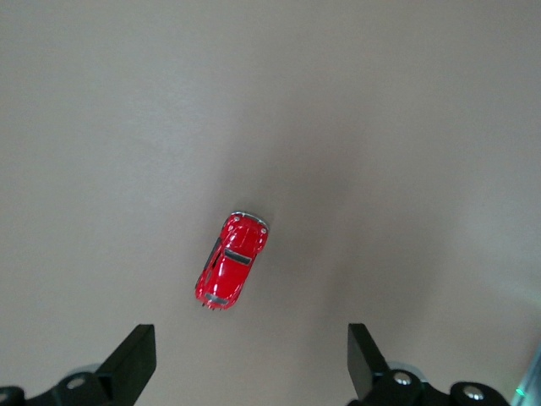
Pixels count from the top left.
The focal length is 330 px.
Distance the end effector must still advance to draw level with the red beetle toy @ x=233, y=260?
Options: 17.5 cm | 8.1 cm | 3.8 cm
17.5 cm
Tell me the sideways offset of the red beetle toy @ x=233, y=260 relative to the end effector.
Options: left by 3.1 cm | right by 3.1 cm
left by 3.1 cm
